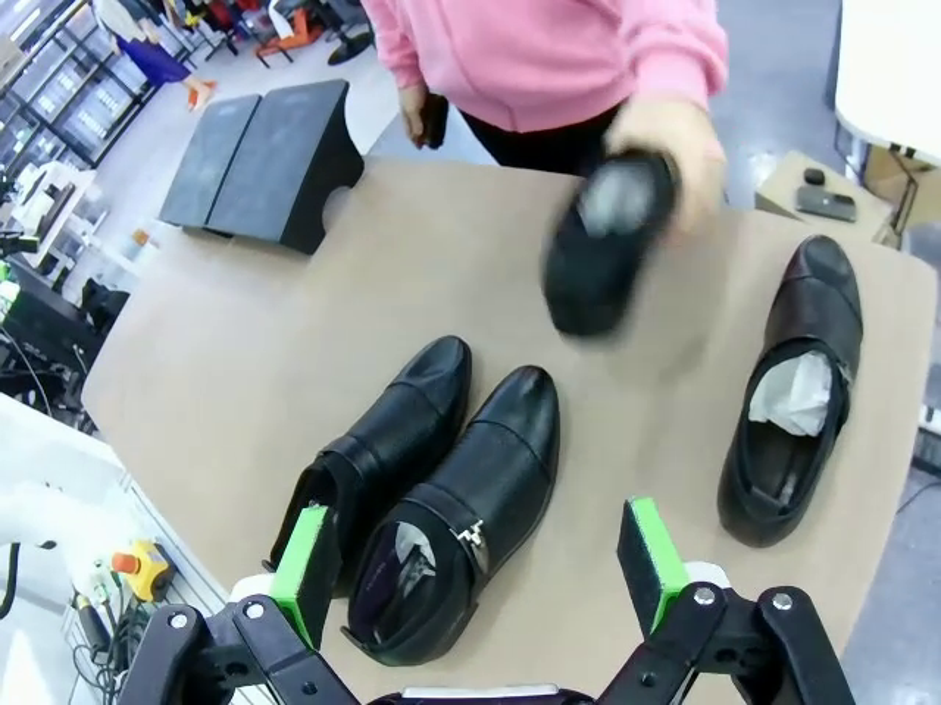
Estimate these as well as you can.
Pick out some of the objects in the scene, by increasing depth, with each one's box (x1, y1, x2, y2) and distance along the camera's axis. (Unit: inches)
1. white tissue paper: [748, 352, 832, 436], 12.5 in
2. white tissue paper: [396, 523, 437, 596], 14.5 in
3. white table: [82, 159, 937, 699], 26.7 in
4. cardboard box: [754, 151, 892, 245], 46.4 in
5. white table: [24, 167, 96, 267], 91.6 in
6. orange chair: [256, 9, 323, 57], 125.2 in

